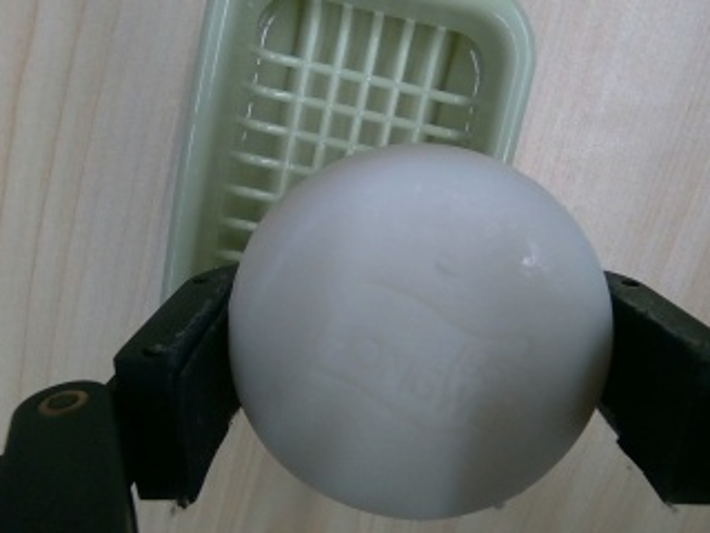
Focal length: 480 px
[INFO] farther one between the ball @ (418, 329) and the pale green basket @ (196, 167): The pale green basket.
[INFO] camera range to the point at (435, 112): 0.14 m.
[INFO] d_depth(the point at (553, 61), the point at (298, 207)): 0.07 m.
